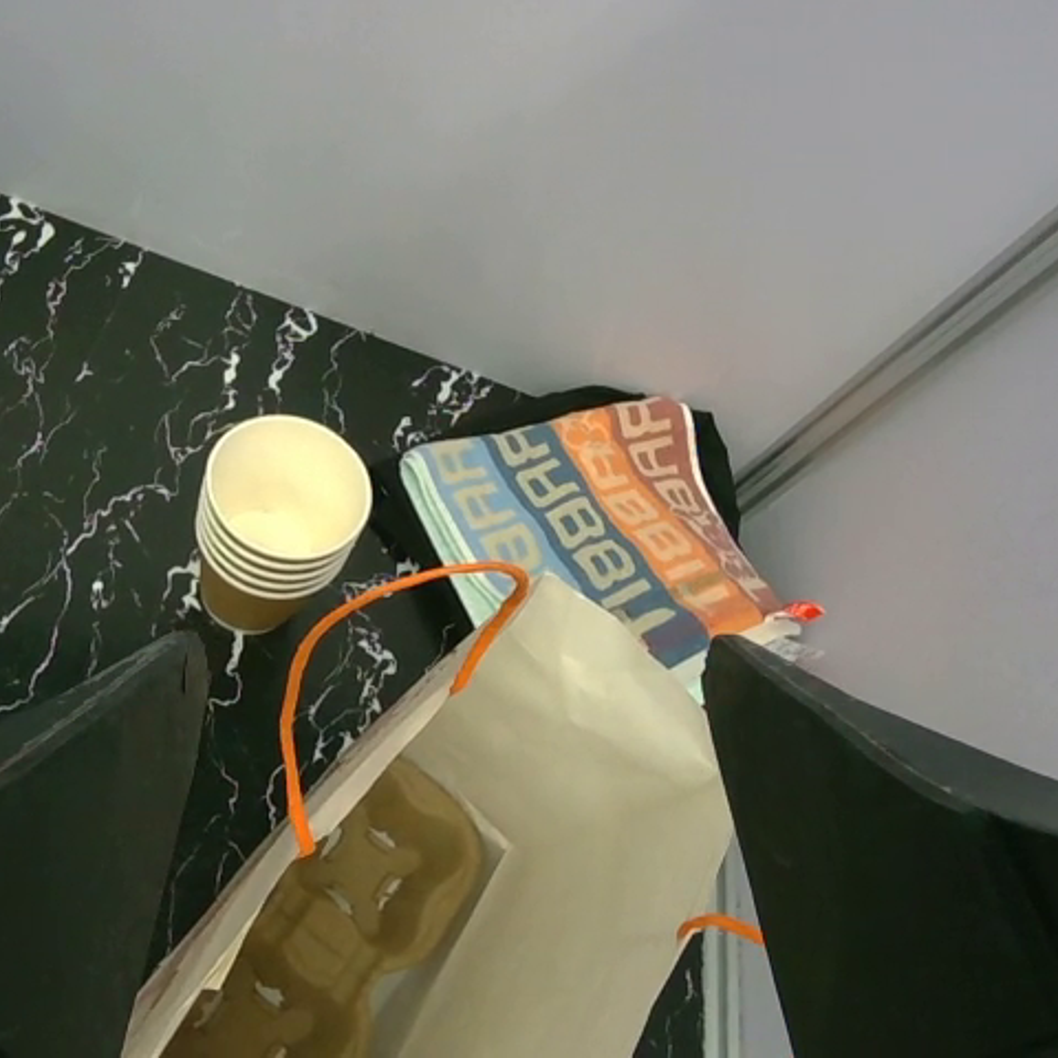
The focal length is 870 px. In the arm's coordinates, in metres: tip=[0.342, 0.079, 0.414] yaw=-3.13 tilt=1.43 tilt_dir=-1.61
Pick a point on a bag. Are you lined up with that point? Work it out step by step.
Bag: pixel (598, 805)
Going straight down, the gripper lands at: (309, 815)
Gap right in the image: about 0.156 m
Gap up in the image: about 0.043 m
Image right, in the arm's axes = (cos(yaw), sin(yaw)) = (cos(-3.13), sin(-3.13)) = (-1.000, -0.012)
Image up, in the arm's axes = (-sin(yaw), cos(yaw)) = (0.012, -1.000)
Move = gap right * image right + gap up * image up = 0.156 * (-1.000, -0.012) + 0.043 * (0.012, -1.000) = (-0.155, -0.045) m
Goal = tip + move = (0.342, 0.079) + (-0.155, -0.045) = (0.187, 0.034) m
Length of the move = sqrt((-0.155)^2 + (-0.045)^2) = 0.161 m
Lined up (within 0.02 m)? 0.161 >= 0.02, so no
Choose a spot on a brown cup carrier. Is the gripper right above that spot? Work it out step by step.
Brown cup carrier: pixel (344, 904)
Going straight down, the gripper lands at: (309, 815)
Gap right in the image: about 0.070 m
Gap up in the image: about 0.015 m (measured parallel to the ground, though from here the point appears below the landing spot)
Image right, in the arm's axes = (cos(yaw), sin(yaw)) = (cos(-3.13), sin(-3.13)) = (-1.000, -0.012)
Image up, in the arm's axes = (-sin(yaw), cos(yaw)) = (0.012, -1.000)
Move = gap right * image right + gap up * image up = 0.070 * (-1.000, -0.012) + 0.015 * (0.012, -1.000) = (-0.070, -0.016) m
Goal = tip + move = (0.342, 0.079) + (-0.070, -0.016) = (0.272, 0.063) m
Length of the move = sqrt((-0.070)^2 + (-0.016)^2) = 0.072 m
Lined up (within 0.02 m)? 0.072 >= 0.02, so no
